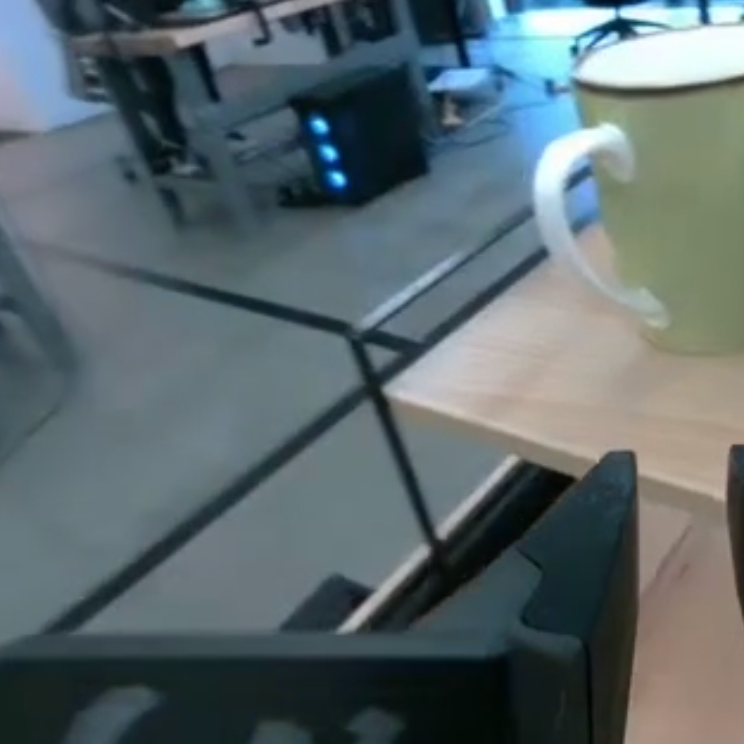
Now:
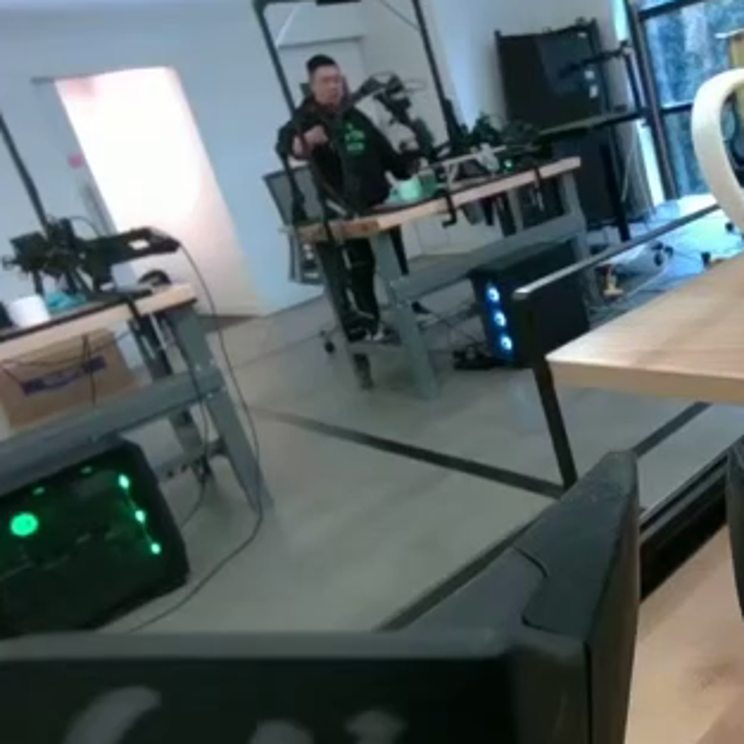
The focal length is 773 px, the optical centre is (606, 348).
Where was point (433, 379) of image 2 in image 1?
[256, 217]
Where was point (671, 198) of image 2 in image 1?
[513, 12]
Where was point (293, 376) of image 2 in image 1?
[87, 211]
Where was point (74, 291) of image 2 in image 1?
out of view
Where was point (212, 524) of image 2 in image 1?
[12, 386]
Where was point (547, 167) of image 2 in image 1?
out of view
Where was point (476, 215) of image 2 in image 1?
[293, 26]
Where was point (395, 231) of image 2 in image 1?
[197, 49]
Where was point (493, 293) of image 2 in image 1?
[319, 125]
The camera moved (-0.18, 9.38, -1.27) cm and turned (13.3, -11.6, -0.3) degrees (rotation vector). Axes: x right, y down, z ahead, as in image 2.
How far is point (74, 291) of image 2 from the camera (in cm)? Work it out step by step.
In image 1: out of view, so can't triangulate
Estimated depth ≈ 267.4 cm
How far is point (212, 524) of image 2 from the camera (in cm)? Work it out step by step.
In image 1: (12, 386)
Lens distortion: too large to triangulate
Estimated depth ≈ 276.0 cm
